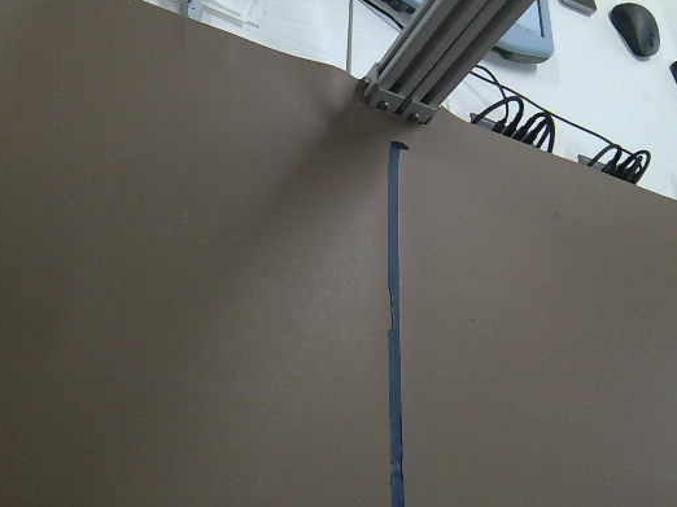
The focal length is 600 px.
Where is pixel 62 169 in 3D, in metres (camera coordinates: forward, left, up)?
(0.400, 0.185, 0.057)

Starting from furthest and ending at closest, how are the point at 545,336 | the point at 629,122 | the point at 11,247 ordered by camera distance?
1. the point at 629,122
2. the point at 545,336
3. the point at 11,247

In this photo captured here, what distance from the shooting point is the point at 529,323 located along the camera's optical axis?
0.527 metres

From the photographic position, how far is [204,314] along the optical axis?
15.73 inches

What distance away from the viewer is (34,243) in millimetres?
370

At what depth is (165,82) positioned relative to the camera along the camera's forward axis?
0.466 metres

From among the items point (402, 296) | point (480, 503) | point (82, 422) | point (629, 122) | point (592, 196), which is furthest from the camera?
point (629, 122)

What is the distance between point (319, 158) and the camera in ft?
1.647

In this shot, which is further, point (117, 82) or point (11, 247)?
point (117, 82)

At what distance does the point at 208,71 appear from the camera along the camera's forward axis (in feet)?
1.604

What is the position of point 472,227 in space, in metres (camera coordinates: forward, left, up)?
(0.547, -0.120, 0.023)

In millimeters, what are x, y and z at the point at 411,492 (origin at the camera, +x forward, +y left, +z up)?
(411, -50, -163)

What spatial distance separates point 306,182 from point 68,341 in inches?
8.63

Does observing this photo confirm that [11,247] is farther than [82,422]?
Yes

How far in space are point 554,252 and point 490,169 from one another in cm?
9.9

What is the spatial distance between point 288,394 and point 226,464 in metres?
0.062

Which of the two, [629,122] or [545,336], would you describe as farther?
[629,122]

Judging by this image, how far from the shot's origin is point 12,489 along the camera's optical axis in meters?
0.309

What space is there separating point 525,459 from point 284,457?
0.650ft

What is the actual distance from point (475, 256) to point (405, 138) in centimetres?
12.5

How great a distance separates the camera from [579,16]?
101.2cm

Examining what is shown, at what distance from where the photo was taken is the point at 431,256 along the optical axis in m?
0.511

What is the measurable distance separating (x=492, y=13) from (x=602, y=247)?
0.274m
